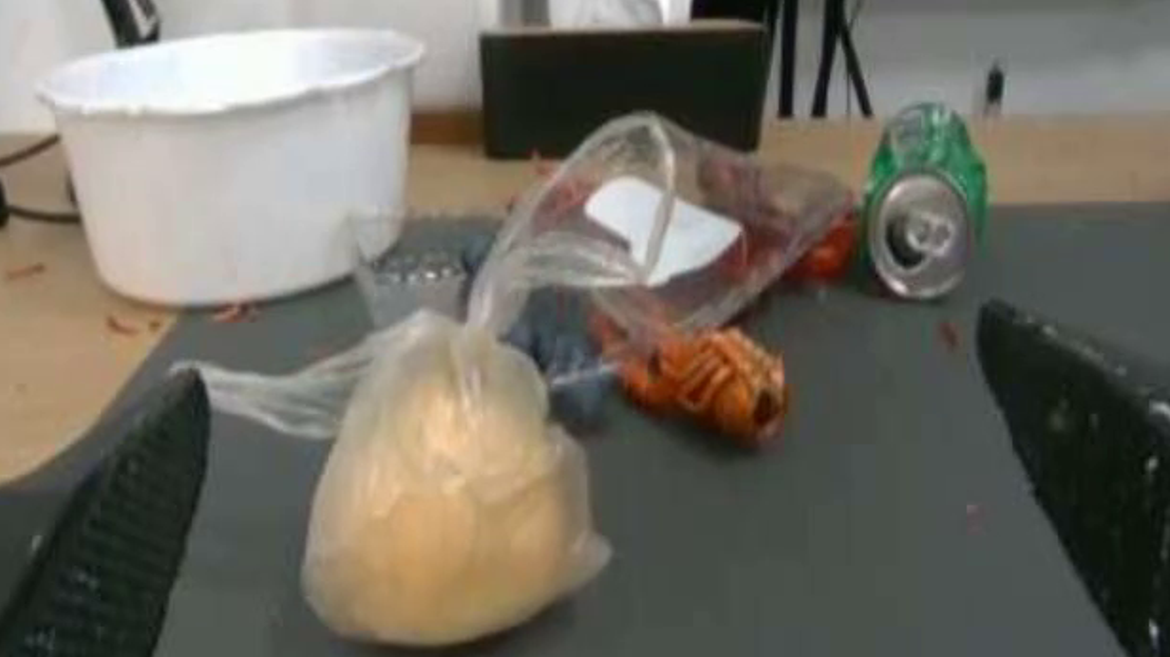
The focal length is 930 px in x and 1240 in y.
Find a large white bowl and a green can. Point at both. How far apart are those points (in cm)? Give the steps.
Large white bowl: pixel (228, 156), depth ≈ 47.9 cm
Green can: pixel (925, 185), depth ≈ 48.3 cm
Gap across the image ≈ 36.3 cm
Depth gap = 48.3 − 47.9 = 0.4 cm
Total distance = √(gap across the image² + depth gap²) = √(36.3² + 0.4²) = 36.3 cm
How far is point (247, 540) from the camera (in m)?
0.34
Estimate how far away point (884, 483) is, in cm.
35.2
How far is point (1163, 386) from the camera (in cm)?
9.1
